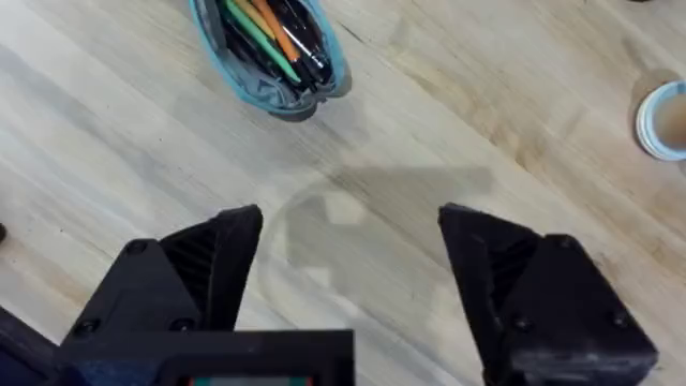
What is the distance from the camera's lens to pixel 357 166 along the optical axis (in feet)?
1.35

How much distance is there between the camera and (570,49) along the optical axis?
41.2 centimetres

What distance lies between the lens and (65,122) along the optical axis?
0.40 meters

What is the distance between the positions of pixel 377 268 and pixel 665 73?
370mm

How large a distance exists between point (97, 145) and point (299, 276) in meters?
0.25

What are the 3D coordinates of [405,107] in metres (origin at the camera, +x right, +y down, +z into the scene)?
(0.060, -0.084, 0.411)

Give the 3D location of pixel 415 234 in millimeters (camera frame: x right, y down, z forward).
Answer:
(72, 50, 418)

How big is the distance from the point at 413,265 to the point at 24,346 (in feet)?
1.34

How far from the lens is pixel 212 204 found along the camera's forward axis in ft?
1.35

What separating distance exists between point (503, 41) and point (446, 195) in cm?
17.2

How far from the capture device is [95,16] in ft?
1.30

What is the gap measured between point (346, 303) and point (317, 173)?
144mm

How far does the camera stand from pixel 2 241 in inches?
15.97

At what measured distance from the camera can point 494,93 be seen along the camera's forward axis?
413 millimetres

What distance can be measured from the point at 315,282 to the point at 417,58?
0.26m

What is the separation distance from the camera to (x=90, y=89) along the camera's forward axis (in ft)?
1.31

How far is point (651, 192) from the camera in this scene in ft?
1.39

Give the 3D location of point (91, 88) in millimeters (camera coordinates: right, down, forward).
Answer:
(-262, -101, 400)
